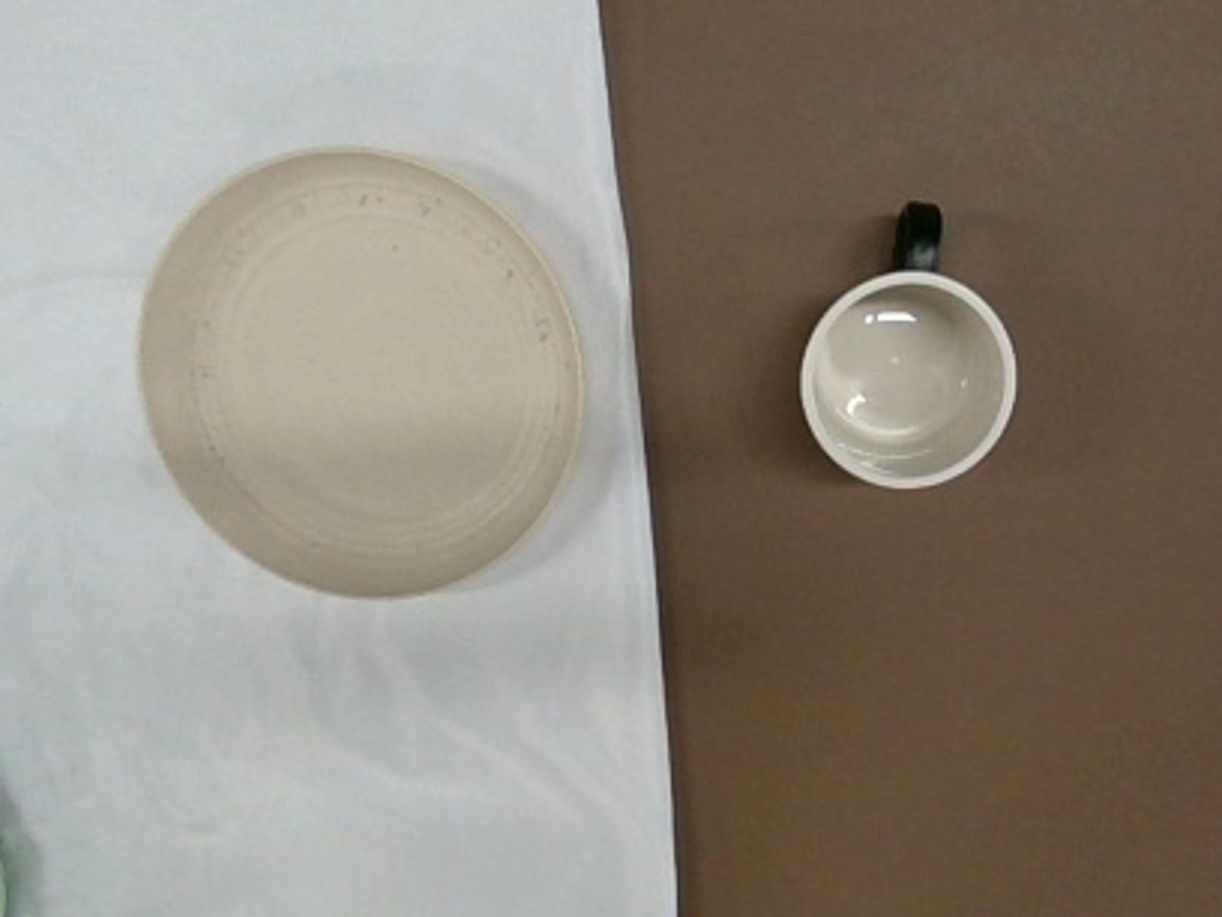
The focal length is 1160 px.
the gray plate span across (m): 0.223
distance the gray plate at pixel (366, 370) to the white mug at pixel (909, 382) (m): 0.274
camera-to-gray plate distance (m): 0.586
